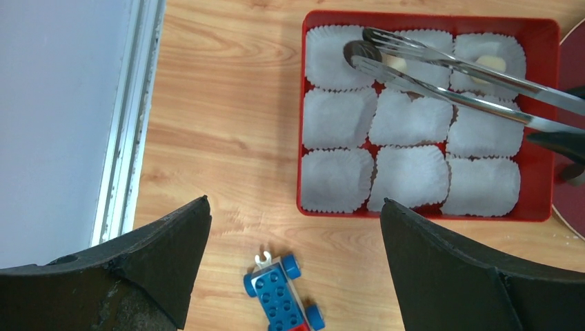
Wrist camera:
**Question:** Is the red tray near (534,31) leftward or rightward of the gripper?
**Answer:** right

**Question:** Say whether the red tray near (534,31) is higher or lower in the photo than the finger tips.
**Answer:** Higher

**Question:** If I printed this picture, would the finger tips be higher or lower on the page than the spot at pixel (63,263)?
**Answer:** Higher

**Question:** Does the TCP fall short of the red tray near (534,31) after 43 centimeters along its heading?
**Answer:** No

